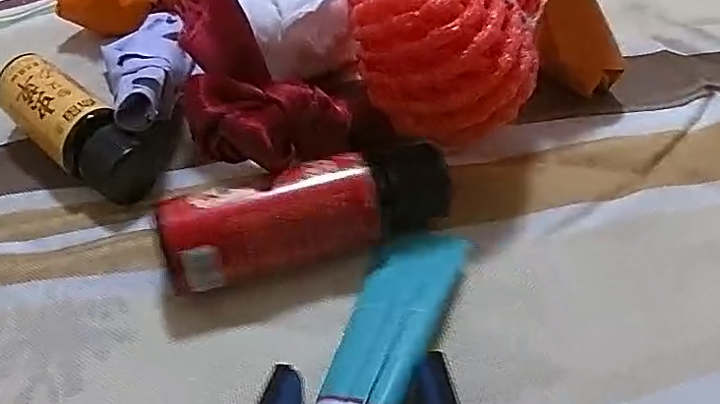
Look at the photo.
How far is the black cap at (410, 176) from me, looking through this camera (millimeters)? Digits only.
142

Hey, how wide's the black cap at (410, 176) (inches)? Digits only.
0.7

